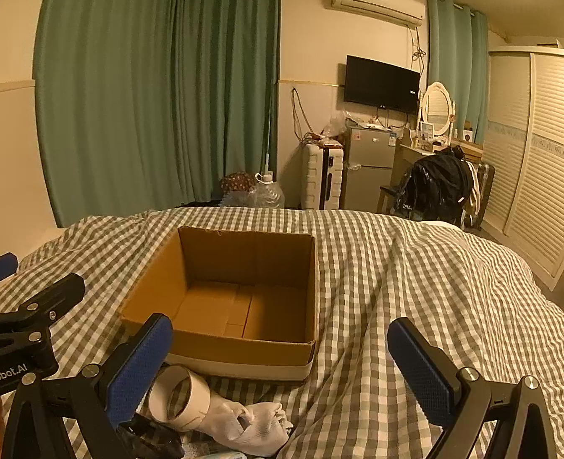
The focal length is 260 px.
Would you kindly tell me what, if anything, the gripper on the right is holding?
The gripper on the right doesn't appear to be holding anything.
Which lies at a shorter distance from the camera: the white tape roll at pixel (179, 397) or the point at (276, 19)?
the white tape roll at pixel (179, 397)
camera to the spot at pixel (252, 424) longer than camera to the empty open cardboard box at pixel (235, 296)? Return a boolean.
false
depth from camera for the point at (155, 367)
about 8.3 centimeters
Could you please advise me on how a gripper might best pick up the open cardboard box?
Pinch one of its upright side walls near the top edge, gently enough not to crush the cardboard, and lift it slowly.
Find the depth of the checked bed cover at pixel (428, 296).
about 33.9 centimeters
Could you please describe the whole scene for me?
This is a bedroom with green curtains, a wall-mounted screen, a small fridge, a pale suitcase and an oval mirror in the background. In front is a surface spread with checked fabric, where a cardboard box sits beside a white roll and some crumpled white cloth. Dark gripper jaws with blue pads reach in from the lower edges.
